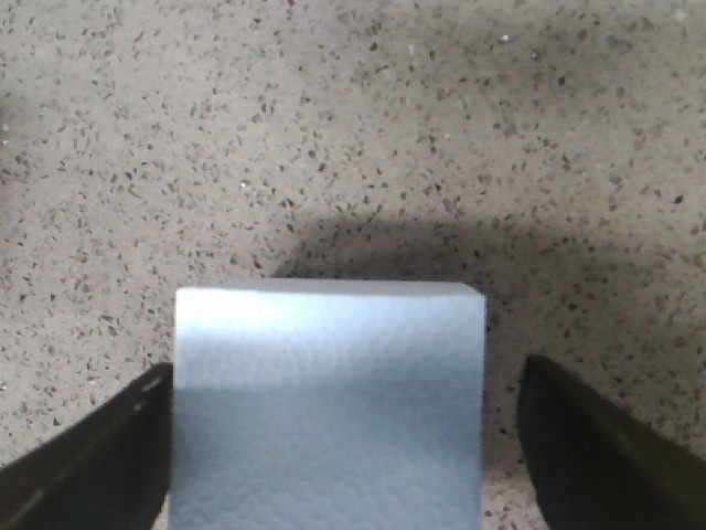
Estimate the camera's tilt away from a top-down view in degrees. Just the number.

7

